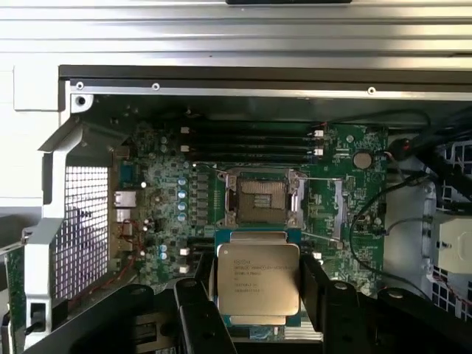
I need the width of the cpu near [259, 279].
3.7 centimetres

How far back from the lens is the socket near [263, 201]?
33.3 centimetres

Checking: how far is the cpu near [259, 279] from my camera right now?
13.0 centimetres

